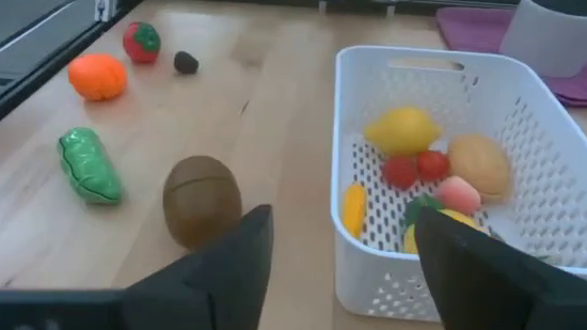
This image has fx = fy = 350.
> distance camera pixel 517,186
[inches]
10.0in
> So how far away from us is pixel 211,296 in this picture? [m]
0.062m
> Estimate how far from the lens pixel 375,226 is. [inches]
10.0in
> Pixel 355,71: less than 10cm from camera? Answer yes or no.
no
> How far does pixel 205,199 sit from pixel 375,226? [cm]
12.4cm
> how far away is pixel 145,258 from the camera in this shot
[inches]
9.4in
